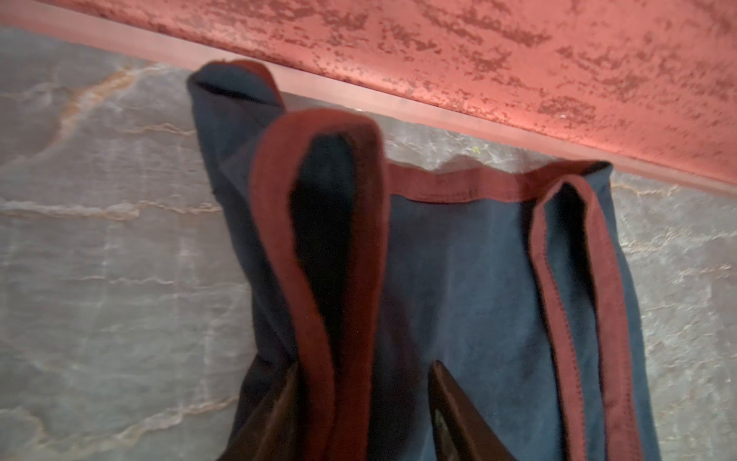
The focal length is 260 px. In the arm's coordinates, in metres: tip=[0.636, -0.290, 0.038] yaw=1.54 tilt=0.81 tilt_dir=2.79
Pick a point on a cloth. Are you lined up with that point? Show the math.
Cloth: at (403, 266)
Where the gripper would land if lowered straight down: (355, 366)
Offset right in the picture ~ 0.022 m
Offset up in the picture ~ 0.040 m
Picture right, in the arm's axes = (cos(yaw), sin(yaw)) = (cos(1.54), sin(1.54)) = (0.031, 1.000)
Picture up, in the arm's axes = (-sin(yaw), cos(yaw)) = (-1.000, 0.031)
Move = offset right * picture right + offset up * picture up = 0.022 * (0.031, 1.000) + 0.040 * (-1.000, 0.031) = (-0.039, 0.023) m
New position = tip + move = (0.636, -0.290) + (-0.039, 0.023) = (0.597, -0.267) m
Distance to move = sqrt((-0.039)**2 + 0.023**2) = 0.045 m
Lined up (within 0.02 m)? 0.045 >= 0.02, so no
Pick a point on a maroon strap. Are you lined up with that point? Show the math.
Maroon strap: at (620, 421)
Where the gripper would land if lowered straight down: (355, 366)
Offset right in the picture ~ 0.146 m
Offset up in the picture ~ -0.034 m
Picture right, in the arm's axes = (cos(yaw), sin(yaw)) = (cos(1.54), sin(1.54)) = (0.031, 1.000)
Picture up, in the arm's axes = (-sin(yaw), cos(yaw)) = (-1.000, 0.031)
Move = offset right * picture right + offset up * picture up = 0.146 * (0.031, 1.000) + (-0.034) * (-1.000, 0.031) = (0.039, 0.145) m
New position = tip + move = (0.636, -0.290) + (0.039, 0.145) = (0.675, -0.145) m
Distance to move = sqrt(0.039**2 + 0.145**2) = 0.150 m
Lined up (within 0.02 m)? 0.150 >= 0.02, so no
